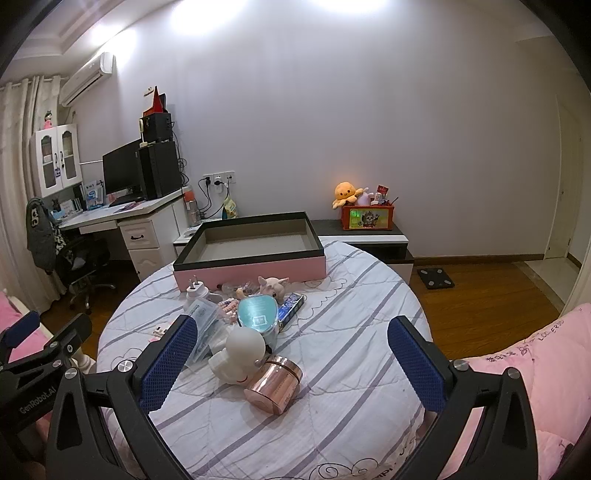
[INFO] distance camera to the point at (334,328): 30 cm
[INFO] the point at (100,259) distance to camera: 142 cm
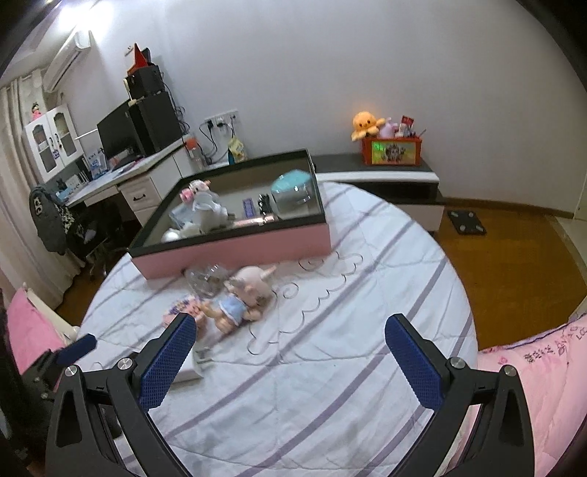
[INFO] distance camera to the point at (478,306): 78 cm
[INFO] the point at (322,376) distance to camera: 17 cm
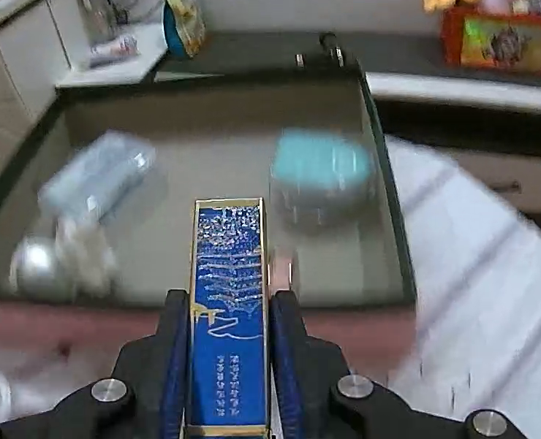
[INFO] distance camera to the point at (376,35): 121 cm
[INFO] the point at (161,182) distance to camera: 35 cm
